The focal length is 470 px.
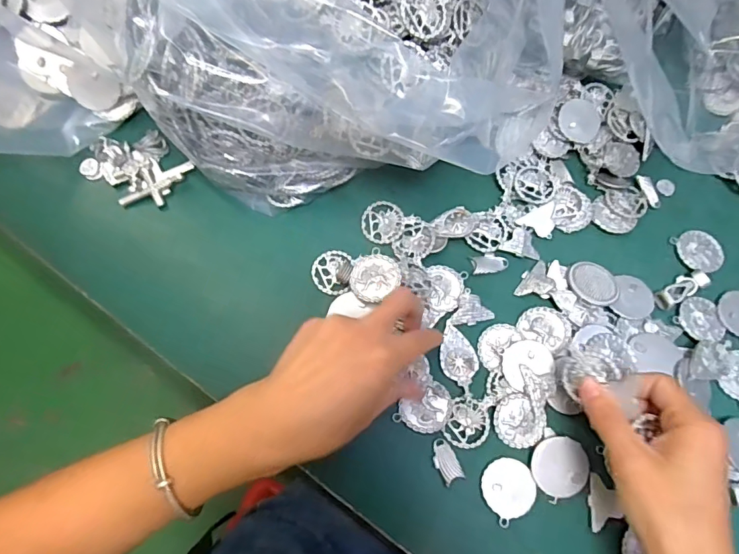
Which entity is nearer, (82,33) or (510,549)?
(510,549)

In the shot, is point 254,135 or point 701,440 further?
point 254,135

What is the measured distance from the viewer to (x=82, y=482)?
27.5 centimetres

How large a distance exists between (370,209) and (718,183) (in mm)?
295

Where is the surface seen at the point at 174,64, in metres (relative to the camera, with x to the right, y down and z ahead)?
(-0.125, -0.136, 0.306)

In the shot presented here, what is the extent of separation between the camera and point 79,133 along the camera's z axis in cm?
38.9

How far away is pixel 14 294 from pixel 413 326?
1.101 metres

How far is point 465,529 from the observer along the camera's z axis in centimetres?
32.1

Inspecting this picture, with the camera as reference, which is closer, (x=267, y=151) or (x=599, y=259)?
(x=267, y=151)

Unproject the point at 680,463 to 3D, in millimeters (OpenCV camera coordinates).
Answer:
(165, 99, 250)

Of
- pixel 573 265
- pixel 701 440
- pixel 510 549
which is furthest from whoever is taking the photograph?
pixel 573 265

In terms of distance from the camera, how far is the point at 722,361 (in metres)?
0.347

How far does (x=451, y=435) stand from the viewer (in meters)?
0.335

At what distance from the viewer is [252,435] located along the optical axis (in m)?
0.266

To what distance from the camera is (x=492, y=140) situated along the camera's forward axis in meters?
0.393

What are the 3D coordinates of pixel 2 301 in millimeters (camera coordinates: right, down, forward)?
(-813, 53, 1063)

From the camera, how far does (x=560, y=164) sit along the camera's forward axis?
401mm

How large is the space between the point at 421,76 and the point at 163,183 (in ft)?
0.709

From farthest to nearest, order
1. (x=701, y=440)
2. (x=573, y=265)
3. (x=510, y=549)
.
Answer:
(x=573, y=265) → (x=510, y=549) → (x=701, y=440)

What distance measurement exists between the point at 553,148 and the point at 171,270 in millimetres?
326

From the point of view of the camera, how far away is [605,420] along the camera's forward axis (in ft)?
0.912

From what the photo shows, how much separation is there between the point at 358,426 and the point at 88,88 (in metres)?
0.337

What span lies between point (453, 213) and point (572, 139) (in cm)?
12.2
